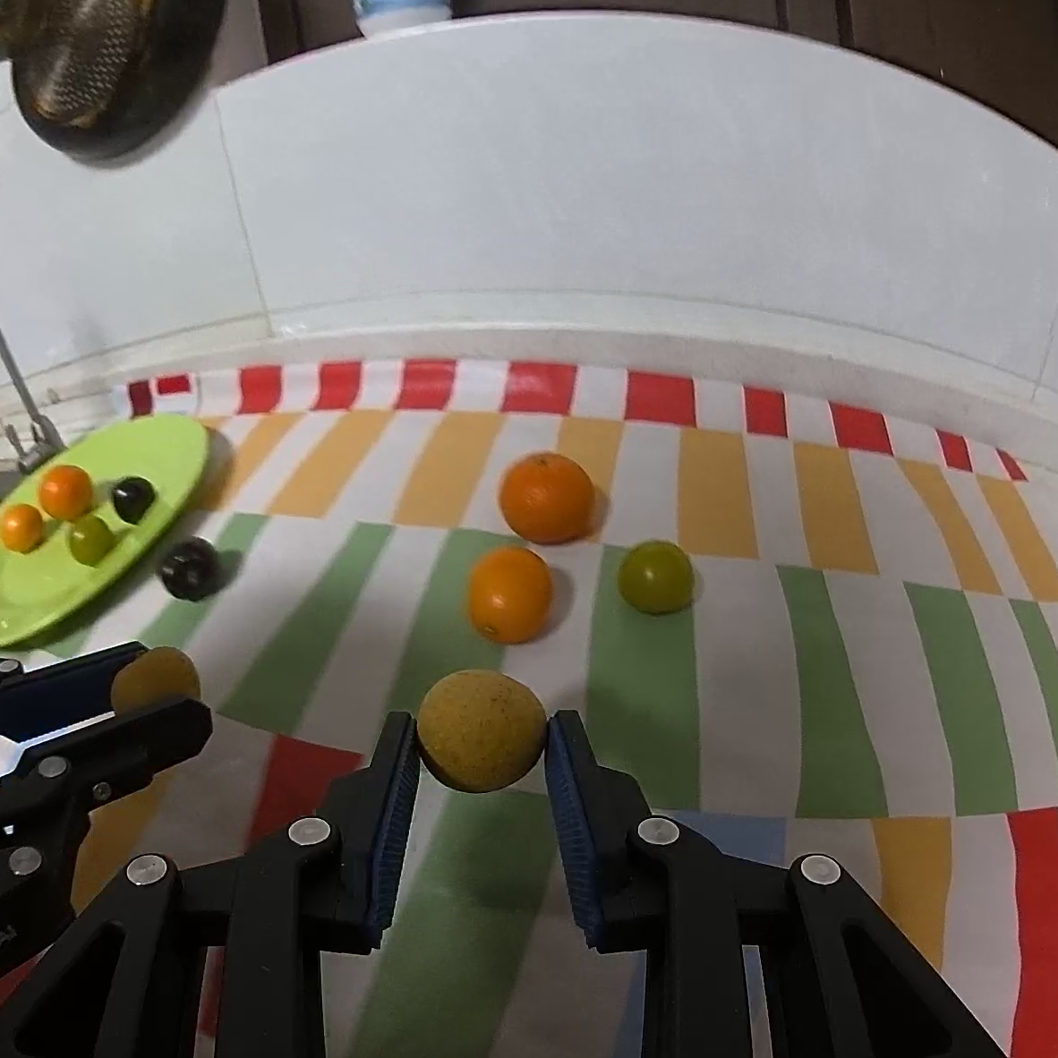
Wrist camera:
Find the green fruit near (654,575) in the image. Is the dark fruit near (192,567) to the right or left of it?
Answer: Left
Would the gripper, opening to 1 centimetre, be too small for the green fruit near (654,575)? Yes or no?
Answer: Yes
Please say whether the yellow-brown round fruit near (481,724) is narrow enough for gripper fingers that open to 5.3 centimetres. Yes or no?
Answer: Yes
In camera depth, does carrying the green fruit near (654,575) to the yellow-brown round fruit near (481,724) take it farther from the lens or closer to the lens?
Answer: Closer
In the photo, does the green fruit near (654,575) lie right or left of the yellow-brown round fruit near (481,724)?
Answer: Right
to bring the yellow-brown round fruit near (481,724) to the dark fruit near (192,567), closer to camera or farther from camera?
Answer: Farther
